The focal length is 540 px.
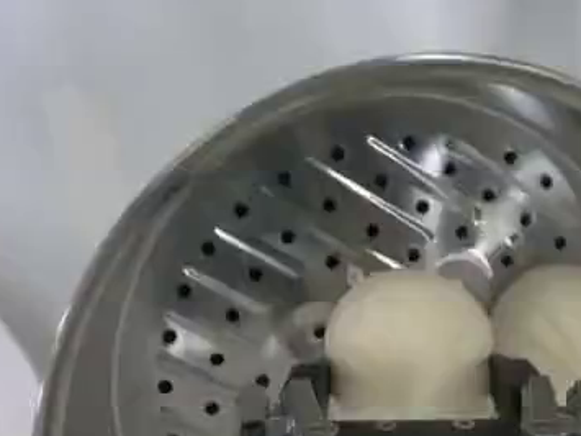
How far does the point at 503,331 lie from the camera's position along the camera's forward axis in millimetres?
244

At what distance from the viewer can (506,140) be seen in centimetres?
25.6

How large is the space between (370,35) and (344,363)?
288mm

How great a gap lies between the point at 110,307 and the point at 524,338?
0.180 m

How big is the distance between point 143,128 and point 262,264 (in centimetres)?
18.9

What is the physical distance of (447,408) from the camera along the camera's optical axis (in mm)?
178

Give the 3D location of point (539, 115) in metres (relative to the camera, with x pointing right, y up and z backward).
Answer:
(0.118, 0.049, -0.241)

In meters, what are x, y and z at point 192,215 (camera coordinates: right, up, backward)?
(-0.043, 0.001, -0.253)

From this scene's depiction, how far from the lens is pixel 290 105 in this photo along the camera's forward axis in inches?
7.24

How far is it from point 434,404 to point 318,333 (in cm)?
9.3

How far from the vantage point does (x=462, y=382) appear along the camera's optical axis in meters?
0.181

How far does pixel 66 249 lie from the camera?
406mm

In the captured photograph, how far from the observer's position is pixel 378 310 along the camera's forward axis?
0.191 meters

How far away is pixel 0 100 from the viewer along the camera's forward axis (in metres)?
0.398

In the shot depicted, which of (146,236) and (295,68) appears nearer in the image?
(146,236)

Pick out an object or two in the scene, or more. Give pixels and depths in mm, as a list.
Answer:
- bun [408,345]: 184 mm

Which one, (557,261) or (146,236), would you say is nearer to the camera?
(146,236)

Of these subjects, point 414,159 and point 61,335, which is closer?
point 61,335
